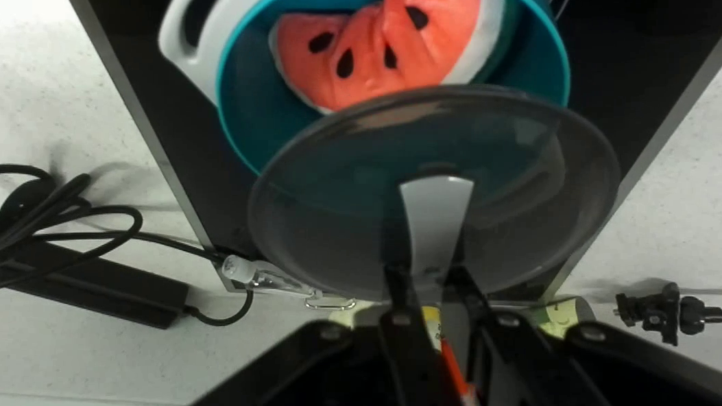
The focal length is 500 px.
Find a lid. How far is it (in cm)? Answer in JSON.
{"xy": [329, 199], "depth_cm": 15.4}
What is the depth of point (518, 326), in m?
0.124
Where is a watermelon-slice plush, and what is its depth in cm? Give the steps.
Position in the image: (369, 55)
Opposite edges: (276, 68), (503, 18)
Apparent size = √((503 - 276)² + (68 - 18)²) = 232 px
Physical size ≈ 9.5 cm
Depth = focal length × physical size / apparent size = 500 × 9.5 / 232 = 20.5 cm
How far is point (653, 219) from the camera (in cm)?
34.6
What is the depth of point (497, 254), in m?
0.180
